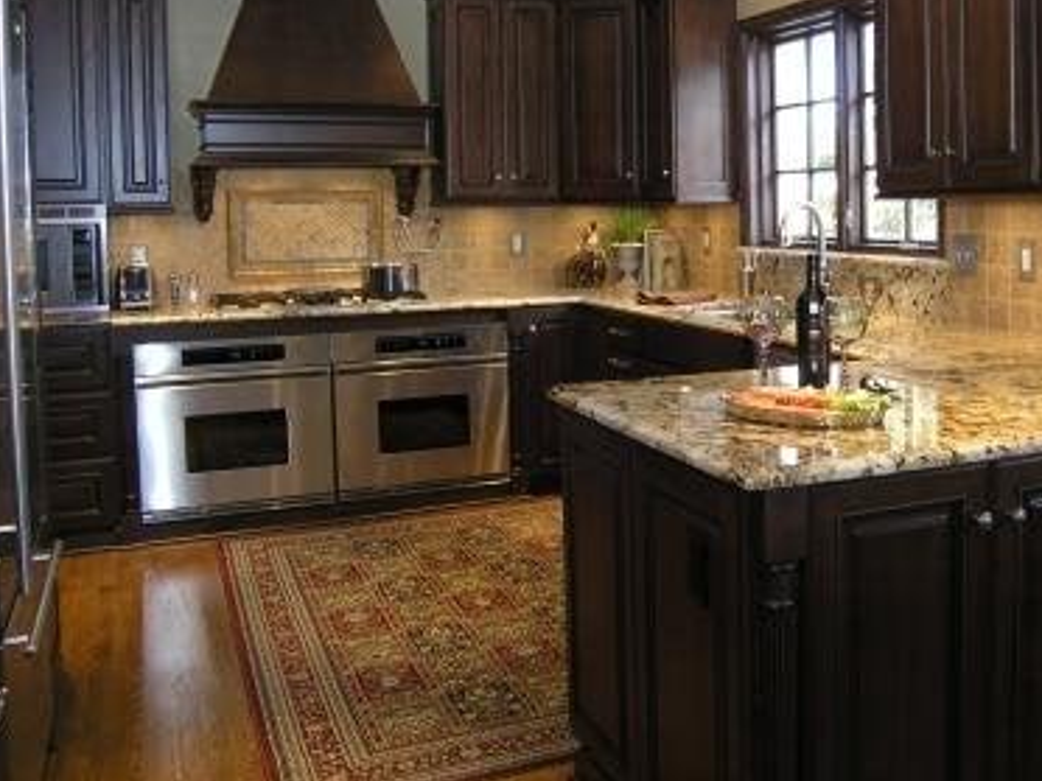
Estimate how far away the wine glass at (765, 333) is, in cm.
283.8
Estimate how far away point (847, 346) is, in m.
2.809
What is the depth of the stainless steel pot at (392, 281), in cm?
590.6
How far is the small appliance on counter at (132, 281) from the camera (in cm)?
551.2
